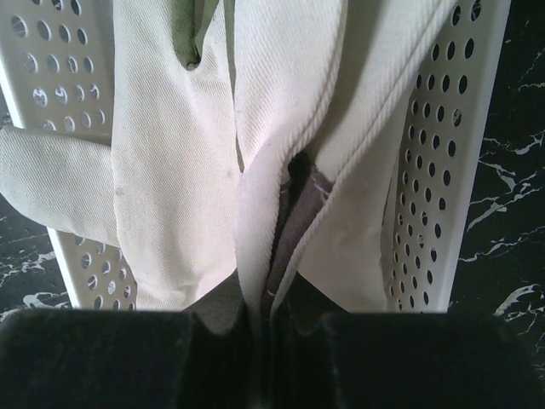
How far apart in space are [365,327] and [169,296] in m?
0.16

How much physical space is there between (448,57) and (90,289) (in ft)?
0.74

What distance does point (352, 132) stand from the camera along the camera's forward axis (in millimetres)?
73

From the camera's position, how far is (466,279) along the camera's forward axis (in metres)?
0.27

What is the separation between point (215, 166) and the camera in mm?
146

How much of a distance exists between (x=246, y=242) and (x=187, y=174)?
0.263ft

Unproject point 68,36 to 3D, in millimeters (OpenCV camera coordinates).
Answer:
(-103, -86, 166)

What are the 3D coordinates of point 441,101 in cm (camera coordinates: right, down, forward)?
(8.9, -5.6, 17.4)

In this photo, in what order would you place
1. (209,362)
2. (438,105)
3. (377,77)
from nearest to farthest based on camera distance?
(209,362) < (377,77) < (438,105)

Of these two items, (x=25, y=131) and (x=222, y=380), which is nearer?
(x=222, y=380)

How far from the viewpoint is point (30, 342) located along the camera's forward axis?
1.22 inches

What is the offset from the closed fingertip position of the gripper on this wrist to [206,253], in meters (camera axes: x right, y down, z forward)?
(-0.030, 0.003, 0.015)

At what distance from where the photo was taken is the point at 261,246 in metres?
0.08

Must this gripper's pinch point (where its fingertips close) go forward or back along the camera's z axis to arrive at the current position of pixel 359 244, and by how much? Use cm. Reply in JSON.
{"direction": "forward", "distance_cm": 6.1}

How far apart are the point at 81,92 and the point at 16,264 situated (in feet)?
0.61

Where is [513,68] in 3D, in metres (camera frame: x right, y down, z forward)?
(0.155, -0.090, 0.213)

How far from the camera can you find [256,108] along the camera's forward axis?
0.08m

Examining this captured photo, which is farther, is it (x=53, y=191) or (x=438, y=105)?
(x=438, y=105)

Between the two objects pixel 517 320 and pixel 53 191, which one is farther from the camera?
pixel 517 320

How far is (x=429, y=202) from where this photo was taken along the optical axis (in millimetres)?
195

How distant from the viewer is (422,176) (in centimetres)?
19.6

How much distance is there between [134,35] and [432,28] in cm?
11.3

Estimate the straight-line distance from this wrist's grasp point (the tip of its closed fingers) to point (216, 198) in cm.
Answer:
3.3

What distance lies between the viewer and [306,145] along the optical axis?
74mm

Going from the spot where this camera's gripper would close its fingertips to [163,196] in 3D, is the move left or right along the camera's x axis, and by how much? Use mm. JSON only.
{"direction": "left", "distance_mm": 48}

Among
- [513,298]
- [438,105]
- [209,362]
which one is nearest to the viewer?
[209,362]

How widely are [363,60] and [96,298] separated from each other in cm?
18.8
